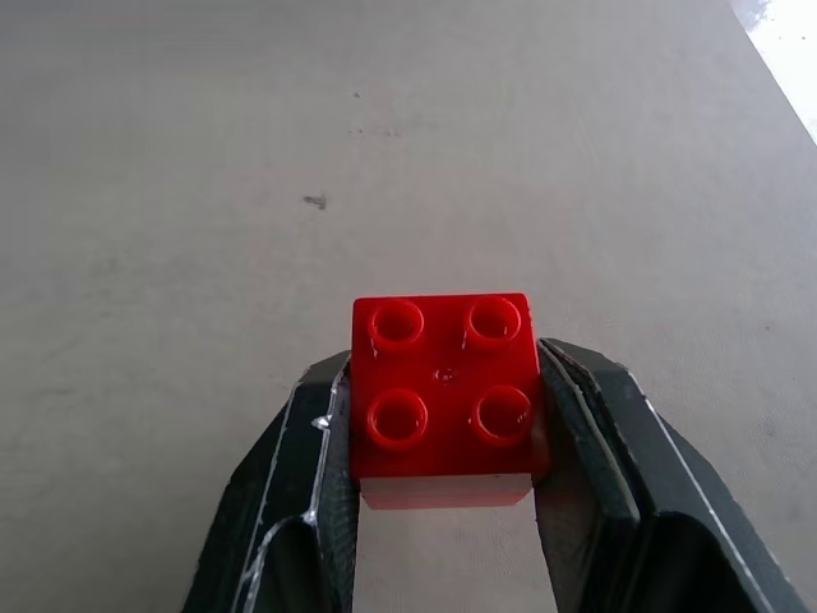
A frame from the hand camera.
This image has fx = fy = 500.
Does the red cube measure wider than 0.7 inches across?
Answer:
Yep.
